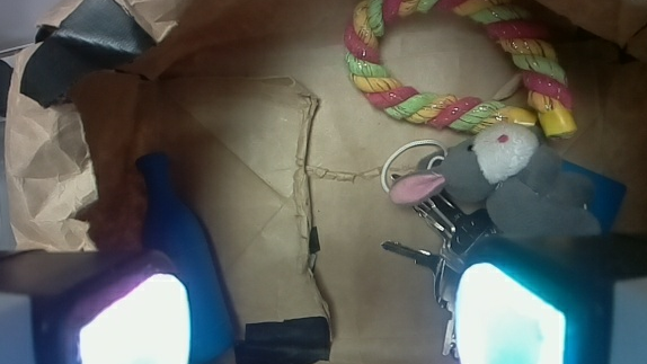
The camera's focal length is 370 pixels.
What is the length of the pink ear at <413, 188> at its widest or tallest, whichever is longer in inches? 0.9 inches.
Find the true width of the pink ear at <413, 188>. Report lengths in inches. 0.5 inches.
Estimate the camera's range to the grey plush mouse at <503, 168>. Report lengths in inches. 5.8 inches.
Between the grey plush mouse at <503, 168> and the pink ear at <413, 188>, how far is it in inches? 1.5 inches.
